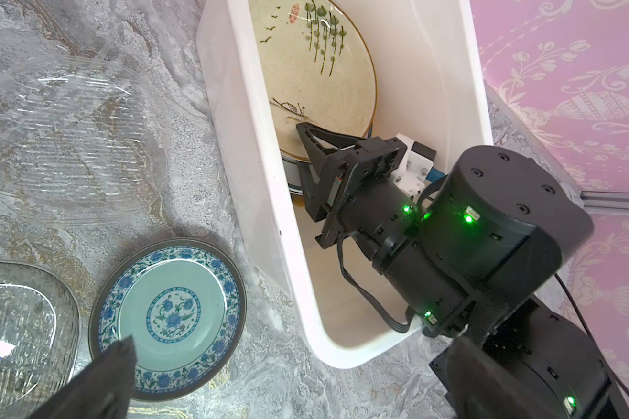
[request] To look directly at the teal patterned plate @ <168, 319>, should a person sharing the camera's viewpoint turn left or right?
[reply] left
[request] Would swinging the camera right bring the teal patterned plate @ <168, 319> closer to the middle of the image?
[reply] no
